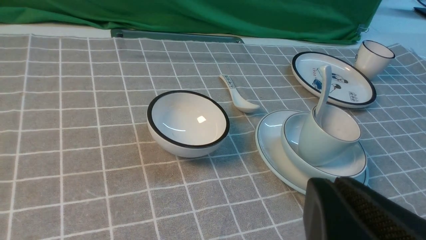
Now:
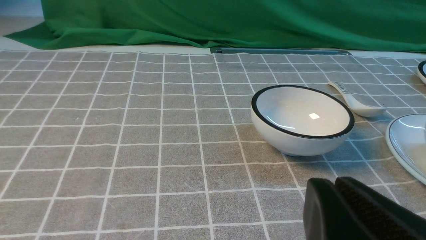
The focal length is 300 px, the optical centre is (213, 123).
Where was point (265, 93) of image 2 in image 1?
[160, 99]
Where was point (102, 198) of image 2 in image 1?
[7, 214]
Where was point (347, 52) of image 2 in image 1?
[240, 40]
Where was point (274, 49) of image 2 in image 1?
[175, 34]
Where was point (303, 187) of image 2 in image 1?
[189, 183]
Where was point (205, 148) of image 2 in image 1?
[105, 152]
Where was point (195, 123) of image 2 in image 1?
[95, 125]
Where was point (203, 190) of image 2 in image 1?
[104, 196]
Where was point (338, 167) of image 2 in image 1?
[218, 161]
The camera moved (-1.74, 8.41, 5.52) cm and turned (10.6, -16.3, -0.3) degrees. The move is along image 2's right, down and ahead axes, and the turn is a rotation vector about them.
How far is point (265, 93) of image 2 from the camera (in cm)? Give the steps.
Match in image 1: (160, 99)
Lens distortion: small
Corrected for the turn = (160, 99) rotated by (-10.6, 16.3, 0.3) degrees = (246, 155)
Disparity in y = 155 - 93 = 62 px
Pixels from centre = 155 - 123 = 32 px
Depth = (focal length * move down - pixels from centre * move ahead) / disparity = (300 * 8.41 - 32 * 5.52) / 62 = (2523 - 176.64) / 62 = 2346.36 / 62 = 37.8 cm
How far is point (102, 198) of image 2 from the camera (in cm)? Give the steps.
Match in image 1: (7, 214)
Lens distortion: small
Corrected for the turn = (7, 214) rotated by (-10.6, 16.3, 0.3) degrees = (105, 260)
Disparity in y = 260 - 198 = 62 px
Pixels from centre = 260 - 123 = 137 px
Depth = (focal length * move down - pixels from centre * move ahead) / disparity = (300 * 8.41 - 137 * 5.52) / 62 = (2523 - 756.24) / 62 = 1766.76 / 62 = 28.5 cm
